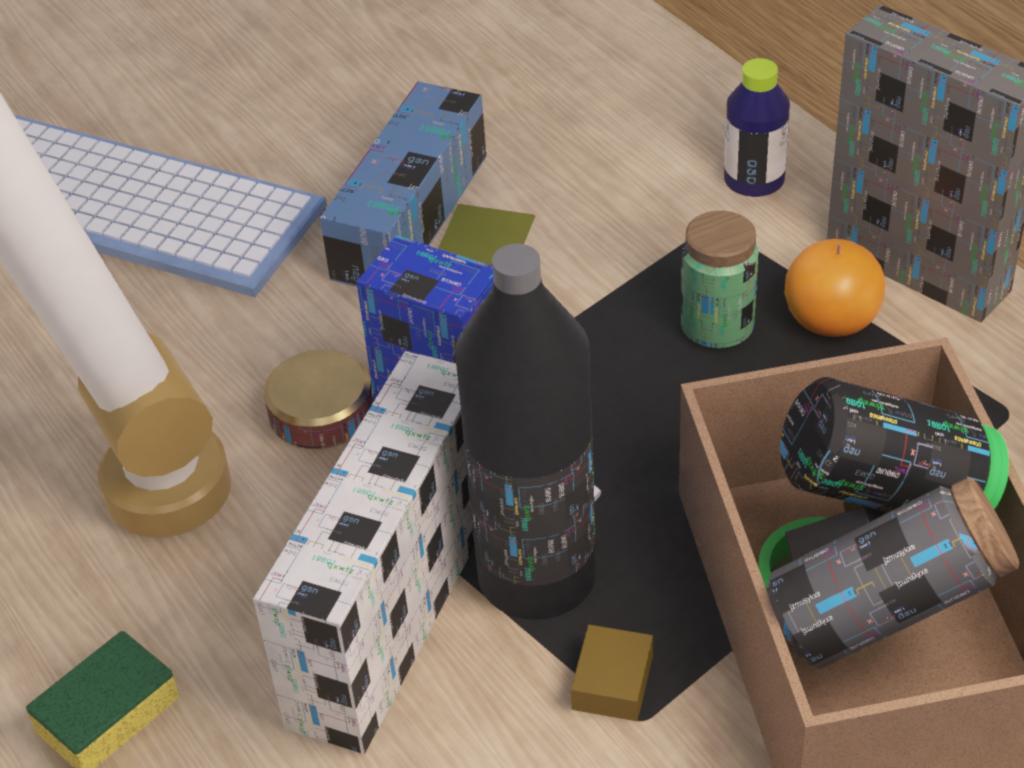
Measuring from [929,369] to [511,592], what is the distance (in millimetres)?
349

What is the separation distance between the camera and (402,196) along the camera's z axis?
1587mm

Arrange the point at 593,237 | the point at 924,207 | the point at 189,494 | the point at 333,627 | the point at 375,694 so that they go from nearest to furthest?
the point at 333,627
the point at 375,694
the point at 189,494
the point at 924,207
the point at 593,237

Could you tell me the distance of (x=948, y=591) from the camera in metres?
1.168

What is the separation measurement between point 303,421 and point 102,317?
0.745 ft

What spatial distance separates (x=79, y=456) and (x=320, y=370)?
0.669ft

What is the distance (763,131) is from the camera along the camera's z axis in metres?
1.622

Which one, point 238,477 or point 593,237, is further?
point 593,237

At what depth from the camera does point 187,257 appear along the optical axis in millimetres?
1631

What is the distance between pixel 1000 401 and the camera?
1486 mm

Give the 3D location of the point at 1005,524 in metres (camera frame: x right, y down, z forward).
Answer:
(0.341, 0.097, 1.296)

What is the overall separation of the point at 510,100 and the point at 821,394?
650 mm

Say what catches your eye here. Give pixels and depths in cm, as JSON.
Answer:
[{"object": "tile", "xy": [484, 231], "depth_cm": 165.7}, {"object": "bottle", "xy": [756, 132], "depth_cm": 162.3}]

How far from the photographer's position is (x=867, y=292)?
1497mm

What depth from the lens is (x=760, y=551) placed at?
1.388 m

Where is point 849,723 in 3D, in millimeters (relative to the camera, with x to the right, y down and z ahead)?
(207, 208, 1149)

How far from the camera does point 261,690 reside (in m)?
1.329

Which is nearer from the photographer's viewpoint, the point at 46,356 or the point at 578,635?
the point at 578,635
